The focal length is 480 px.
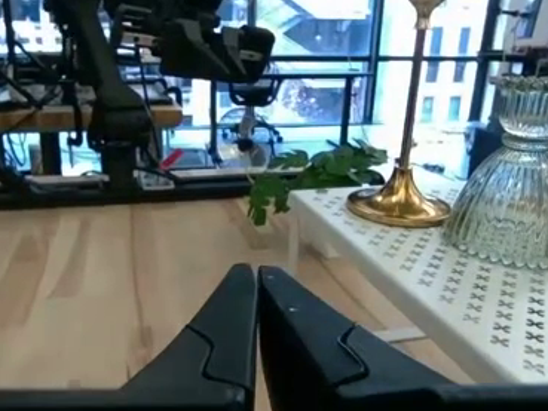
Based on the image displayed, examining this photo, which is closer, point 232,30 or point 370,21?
point 232,30

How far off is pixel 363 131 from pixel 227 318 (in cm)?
516.5

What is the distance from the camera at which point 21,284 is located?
473 mm

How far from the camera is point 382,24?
476.1cm

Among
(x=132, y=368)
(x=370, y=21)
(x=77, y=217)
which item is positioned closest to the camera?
(x=132, y=368)

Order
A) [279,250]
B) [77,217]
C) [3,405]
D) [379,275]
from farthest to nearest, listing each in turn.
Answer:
[77,217]
[279,250]
[379,275]
[3,405]

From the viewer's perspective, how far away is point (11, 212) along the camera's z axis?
2.193ft

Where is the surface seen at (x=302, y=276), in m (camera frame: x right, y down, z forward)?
(0.029, 0.077, 0.530)

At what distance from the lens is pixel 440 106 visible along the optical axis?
16.348 feet

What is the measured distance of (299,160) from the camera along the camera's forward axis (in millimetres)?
590

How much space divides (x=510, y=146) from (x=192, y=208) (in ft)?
1.71

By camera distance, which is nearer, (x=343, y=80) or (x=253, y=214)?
(x=253, y=214)

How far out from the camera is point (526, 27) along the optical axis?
4.22 meters

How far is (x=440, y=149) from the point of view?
4.69m

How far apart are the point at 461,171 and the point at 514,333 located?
4168mm

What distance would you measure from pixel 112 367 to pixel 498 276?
0.910ft

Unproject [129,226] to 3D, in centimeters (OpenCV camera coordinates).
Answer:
(-19.7, 2.8, 64.1)

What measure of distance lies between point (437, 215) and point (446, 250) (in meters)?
0.04

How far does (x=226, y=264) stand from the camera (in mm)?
547

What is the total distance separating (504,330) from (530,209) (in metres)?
0.09

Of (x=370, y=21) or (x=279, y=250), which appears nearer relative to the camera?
(x=279, y=250)

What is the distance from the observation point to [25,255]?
1.763 feet

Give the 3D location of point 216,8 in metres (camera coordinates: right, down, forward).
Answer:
(-0.063, -0.212, 0.512)
